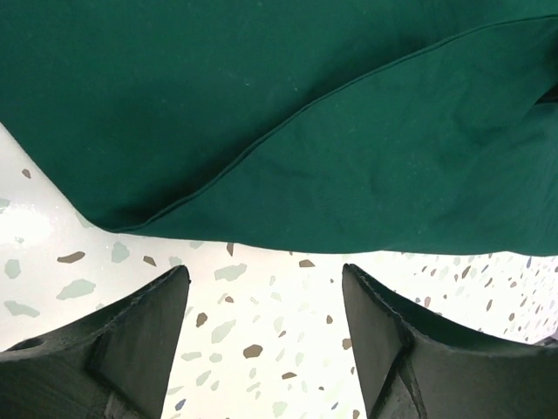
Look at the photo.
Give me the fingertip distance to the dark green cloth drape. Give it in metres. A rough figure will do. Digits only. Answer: 0.13
